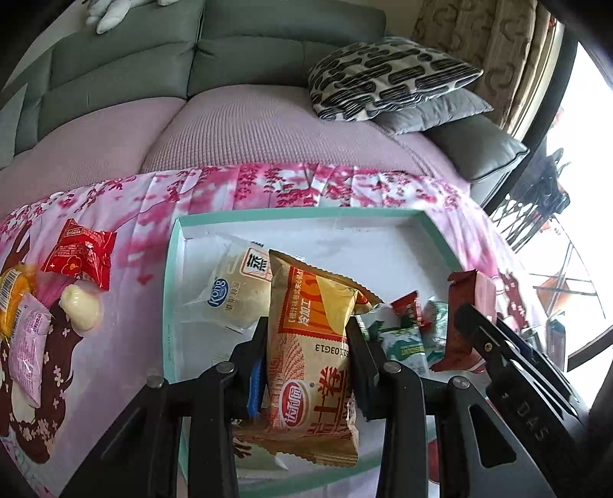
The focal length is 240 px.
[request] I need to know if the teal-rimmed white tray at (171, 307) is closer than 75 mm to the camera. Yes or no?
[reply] No
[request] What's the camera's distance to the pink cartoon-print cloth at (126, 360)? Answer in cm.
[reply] 13.7
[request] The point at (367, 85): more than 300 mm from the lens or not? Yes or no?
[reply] Yes
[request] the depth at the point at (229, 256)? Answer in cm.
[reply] 15.5
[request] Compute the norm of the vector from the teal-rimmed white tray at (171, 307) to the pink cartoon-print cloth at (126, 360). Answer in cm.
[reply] 6.5
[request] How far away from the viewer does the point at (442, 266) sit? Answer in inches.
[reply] 9.7
